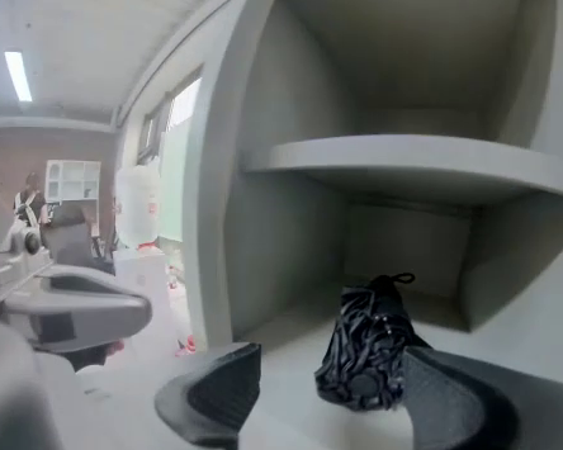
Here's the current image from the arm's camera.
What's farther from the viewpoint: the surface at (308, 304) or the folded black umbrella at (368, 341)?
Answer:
The surface at (308, 304) is farther.
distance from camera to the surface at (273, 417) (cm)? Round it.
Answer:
The camera is 11 cm from the surface at (273, 417).
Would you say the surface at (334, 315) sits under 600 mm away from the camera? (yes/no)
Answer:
yes
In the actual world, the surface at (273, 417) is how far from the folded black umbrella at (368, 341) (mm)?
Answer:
Estimated: 99 mm.
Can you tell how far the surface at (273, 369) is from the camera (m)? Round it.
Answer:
Approximately 0.16 m.
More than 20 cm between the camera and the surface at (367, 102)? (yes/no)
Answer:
yes
